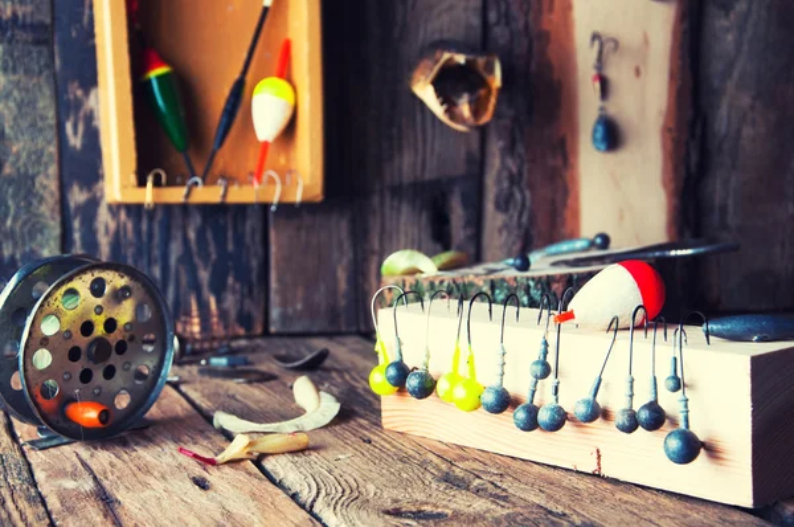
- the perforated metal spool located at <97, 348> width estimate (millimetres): 87
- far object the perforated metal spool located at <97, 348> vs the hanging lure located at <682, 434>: perforated metal spool
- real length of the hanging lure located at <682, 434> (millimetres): 63
